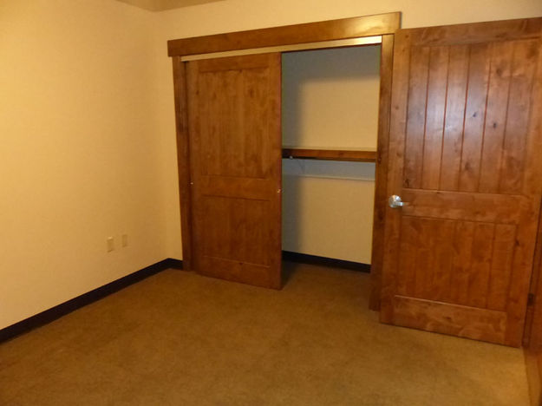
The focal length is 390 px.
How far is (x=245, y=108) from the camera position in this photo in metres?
3.31

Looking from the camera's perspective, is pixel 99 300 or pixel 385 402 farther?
pixel 99 300

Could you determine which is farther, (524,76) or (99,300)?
(99,300)

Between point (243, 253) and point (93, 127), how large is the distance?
5.42 feet

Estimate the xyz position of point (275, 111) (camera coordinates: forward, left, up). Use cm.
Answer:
(320, -4, 75)

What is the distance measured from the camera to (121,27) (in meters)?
3.28

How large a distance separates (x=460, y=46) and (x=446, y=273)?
4.83 feet

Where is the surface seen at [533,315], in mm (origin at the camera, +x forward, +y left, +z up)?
(2525, -1701, -727)

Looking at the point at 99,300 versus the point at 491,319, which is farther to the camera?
the point at 99,300

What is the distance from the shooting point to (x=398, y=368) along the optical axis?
93.0 inches

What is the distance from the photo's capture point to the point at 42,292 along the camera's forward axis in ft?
9.34

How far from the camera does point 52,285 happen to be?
2.92m

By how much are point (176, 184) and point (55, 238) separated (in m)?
1.22

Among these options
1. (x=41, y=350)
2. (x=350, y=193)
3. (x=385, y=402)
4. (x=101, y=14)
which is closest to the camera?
(x=385, y=402)

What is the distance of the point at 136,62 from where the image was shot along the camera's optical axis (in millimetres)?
3447

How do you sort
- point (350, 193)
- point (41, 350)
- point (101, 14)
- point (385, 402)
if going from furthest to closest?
point (350, 193)
point (101, 14)
point (41, 350)
point (385, 402)

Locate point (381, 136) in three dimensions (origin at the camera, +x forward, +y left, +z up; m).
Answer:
(2.79, -0.79, 0.47)

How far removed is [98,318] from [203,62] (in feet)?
7.47

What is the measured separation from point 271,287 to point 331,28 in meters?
2.18

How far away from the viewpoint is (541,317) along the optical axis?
2.49 m

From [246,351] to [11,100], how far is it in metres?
2.24

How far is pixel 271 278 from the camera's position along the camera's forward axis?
3486mm

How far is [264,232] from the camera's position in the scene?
11.4ft
